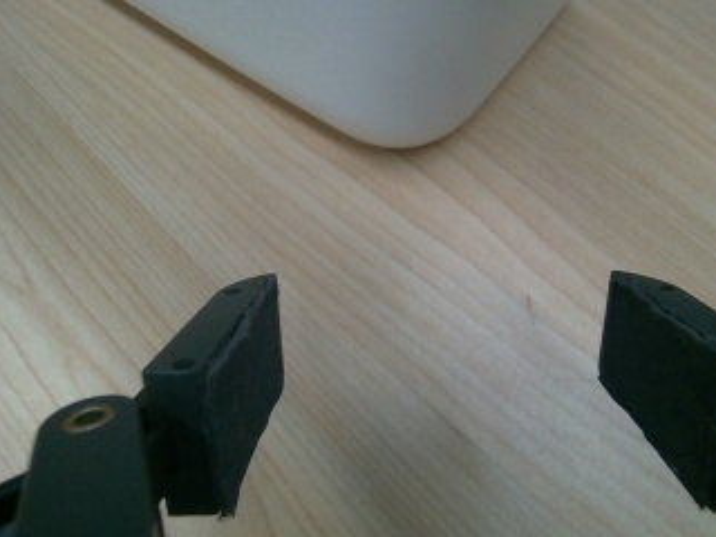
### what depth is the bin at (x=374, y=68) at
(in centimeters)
roughly 14.1 cm

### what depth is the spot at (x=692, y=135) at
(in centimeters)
roughly 19.4 cm

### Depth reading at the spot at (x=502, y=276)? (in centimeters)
roughly 15.8 cm

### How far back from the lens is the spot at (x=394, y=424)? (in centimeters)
roughly 13.5 cm

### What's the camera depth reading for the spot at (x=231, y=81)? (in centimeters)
roughly 18.4 cm

